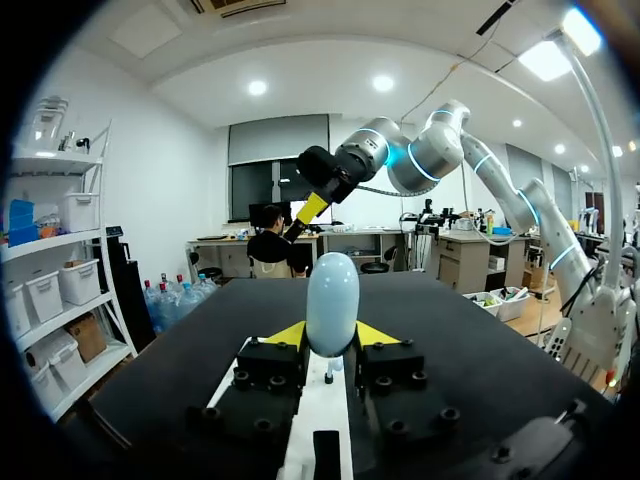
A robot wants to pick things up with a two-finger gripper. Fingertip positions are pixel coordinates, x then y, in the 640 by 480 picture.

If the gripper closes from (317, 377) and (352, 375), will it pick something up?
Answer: Yes

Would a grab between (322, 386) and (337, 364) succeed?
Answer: Yes

